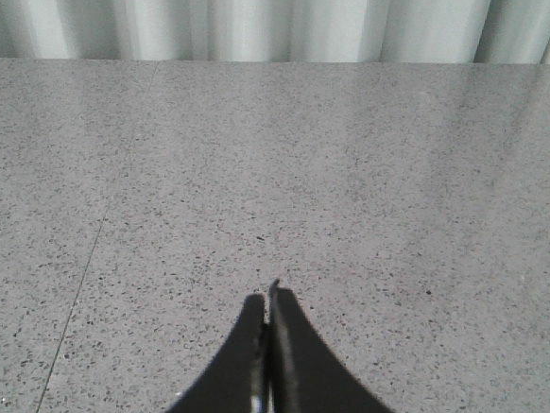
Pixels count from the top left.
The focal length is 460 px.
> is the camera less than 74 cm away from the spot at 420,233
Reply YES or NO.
YES
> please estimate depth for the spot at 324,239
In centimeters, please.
36.4 cm
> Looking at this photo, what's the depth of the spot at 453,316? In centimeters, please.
31.3 cm
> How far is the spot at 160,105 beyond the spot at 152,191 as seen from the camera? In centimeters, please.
12.6 cm
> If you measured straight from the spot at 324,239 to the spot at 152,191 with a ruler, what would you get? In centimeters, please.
15.4 cm
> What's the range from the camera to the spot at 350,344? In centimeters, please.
29.1 cm
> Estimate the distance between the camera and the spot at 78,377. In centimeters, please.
26.3 cm
